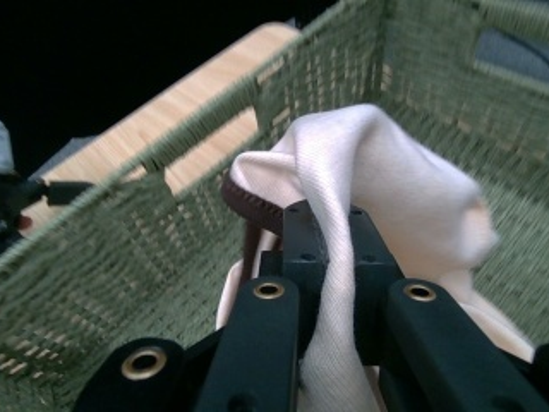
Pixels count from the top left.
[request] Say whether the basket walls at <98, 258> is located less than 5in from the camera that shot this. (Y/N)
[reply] N.
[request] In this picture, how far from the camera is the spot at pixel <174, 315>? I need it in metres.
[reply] It's 0.275m away.
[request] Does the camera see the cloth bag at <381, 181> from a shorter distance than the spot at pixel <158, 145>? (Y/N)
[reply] Y.
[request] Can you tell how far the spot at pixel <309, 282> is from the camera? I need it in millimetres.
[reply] 83mm.
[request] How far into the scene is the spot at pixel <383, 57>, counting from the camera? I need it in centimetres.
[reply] About 32.7cm from the camera.
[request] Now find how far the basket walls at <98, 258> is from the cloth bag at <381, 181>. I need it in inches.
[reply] Best guess: 6.9in.
